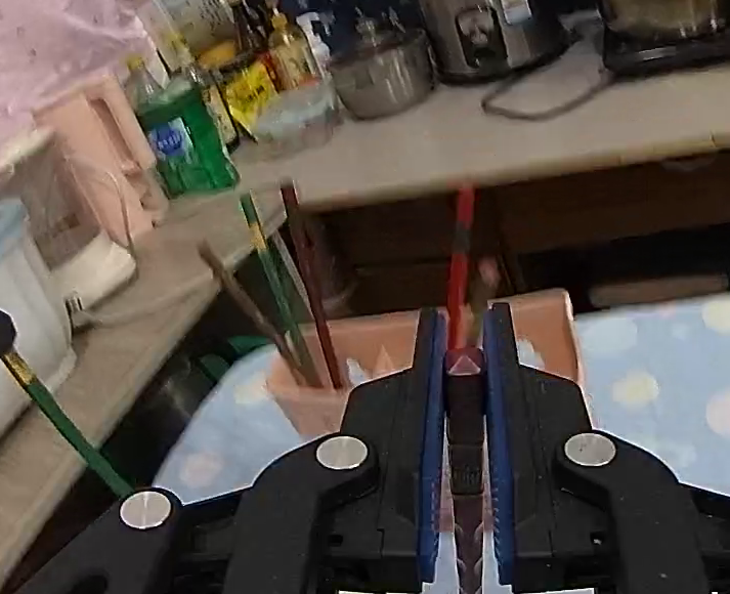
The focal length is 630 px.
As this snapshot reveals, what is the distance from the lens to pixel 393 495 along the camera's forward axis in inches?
3.07

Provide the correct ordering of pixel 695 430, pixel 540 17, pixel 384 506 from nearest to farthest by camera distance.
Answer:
1. pixel 384 506
2. pixel 695 430
3. pixel 540 17

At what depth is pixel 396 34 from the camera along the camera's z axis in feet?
3.38

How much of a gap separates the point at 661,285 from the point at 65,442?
1052mm

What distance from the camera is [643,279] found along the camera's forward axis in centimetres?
116.0

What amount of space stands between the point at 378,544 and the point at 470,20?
1001 mm

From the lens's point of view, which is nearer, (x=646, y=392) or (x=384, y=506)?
(x=384, y=506)

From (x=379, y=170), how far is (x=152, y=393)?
1.455 feet

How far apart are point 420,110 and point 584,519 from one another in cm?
102.5

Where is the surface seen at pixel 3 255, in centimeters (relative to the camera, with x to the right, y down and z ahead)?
(-36.3, -2.3, 56.2)

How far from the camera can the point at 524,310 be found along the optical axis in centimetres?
36.1

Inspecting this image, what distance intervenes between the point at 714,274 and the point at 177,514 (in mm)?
1274

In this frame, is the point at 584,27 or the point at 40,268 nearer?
the point at 40,268

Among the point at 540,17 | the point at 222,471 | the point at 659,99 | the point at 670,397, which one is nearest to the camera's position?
the point at 670,397

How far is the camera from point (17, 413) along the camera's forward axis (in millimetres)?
604

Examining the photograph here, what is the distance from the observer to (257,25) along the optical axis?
1.27 metres

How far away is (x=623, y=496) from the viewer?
0.218ft

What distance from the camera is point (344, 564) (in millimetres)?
71

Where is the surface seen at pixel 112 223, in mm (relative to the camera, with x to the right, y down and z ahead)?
(-369, -91, 870)

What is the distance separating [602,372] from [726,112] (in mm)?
416

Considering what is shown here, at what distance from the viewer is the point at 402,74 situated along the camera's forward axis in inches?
40.30

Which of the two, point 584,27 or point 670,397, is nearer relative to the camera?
point 670,397

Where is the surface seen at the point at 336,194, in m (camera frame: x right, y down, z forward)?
(-0.040, -0.141, 0.874)
